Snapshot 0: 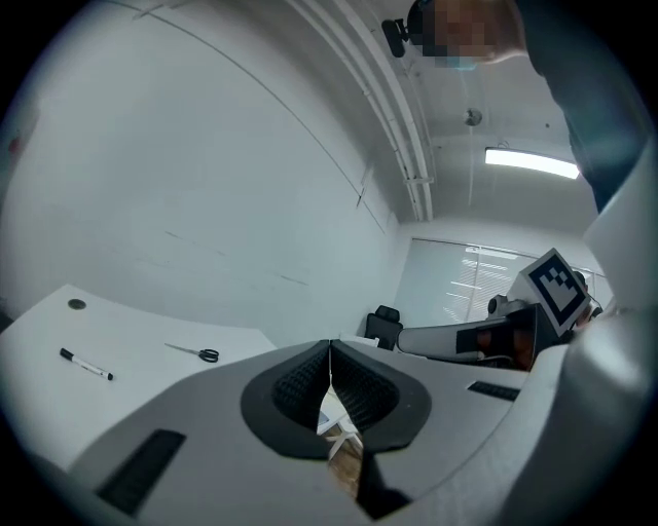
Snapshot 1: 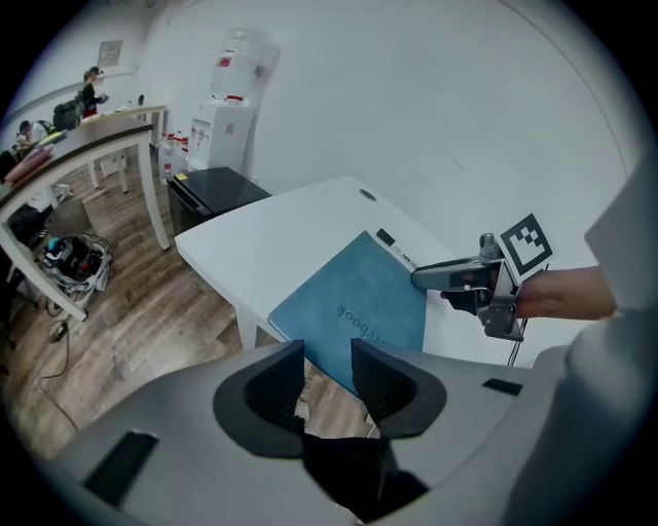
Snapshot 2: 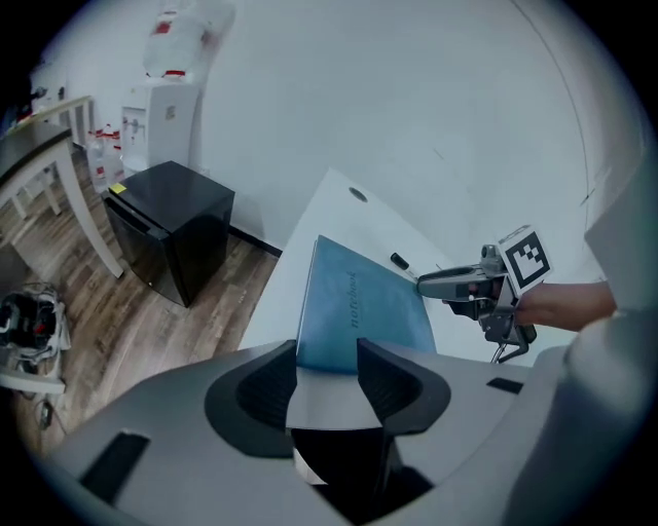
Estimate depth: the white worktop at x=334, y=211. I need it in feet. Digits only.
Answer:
0.9
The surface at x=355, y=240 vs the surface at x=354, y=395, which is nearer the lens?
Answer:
surface at x=354, y=395
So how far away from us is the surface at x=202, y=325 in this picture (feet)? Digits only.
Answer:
2.0
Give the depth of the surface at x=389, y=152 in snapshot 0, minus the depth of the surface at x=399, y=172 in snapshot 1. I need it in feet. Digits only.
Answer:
4.5
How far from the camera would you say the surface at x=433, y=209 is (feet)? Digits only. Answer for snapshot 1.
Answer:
2.2
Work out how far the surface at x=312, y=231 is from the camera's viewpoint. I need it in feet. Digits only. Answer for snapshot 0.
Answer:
3.9
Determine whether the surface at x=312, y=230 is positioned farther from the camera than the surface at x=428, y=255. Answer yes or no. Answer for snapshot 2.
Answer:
No.
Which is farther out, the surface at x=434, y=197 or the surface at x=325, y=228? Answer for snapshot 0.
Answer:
surface at x=434, y=197
